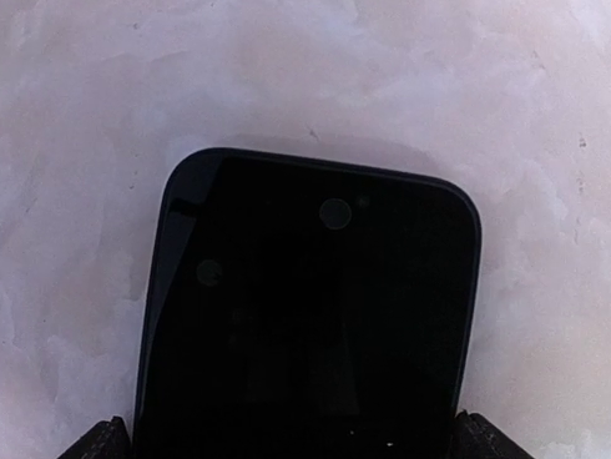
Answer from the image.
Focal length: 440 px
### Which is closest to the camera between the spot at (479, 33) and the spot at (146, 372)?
spot at (146, 372)

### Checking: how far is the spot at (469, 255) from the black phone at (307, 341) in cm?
4.0

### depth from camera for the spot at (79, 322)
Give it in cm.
9.8

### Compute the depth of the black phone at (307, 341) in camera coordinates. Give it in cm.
9.2

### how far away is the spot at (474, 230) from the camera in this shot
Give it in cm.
9.4

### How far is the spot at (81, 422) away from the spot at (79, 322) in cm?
2.6

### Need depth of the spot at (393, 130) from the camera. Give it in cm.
10.7

